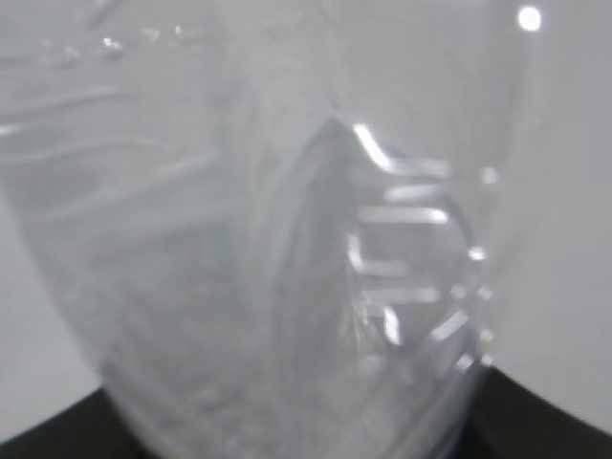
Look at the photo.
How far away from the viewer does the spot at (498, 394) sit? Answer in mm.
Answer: 74 mm
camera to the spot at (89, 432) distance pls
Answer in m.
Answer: 0.065 m
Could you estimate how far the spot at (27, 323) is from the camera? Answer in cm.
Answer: 29.9 cm
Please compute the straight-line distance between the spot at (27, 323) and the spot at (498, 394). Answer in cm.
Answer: 30.9 cm
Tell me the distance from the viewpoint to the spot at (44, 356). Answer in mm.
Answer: 312 mm
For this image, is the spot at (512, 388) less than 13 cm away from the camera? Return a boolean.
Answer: True
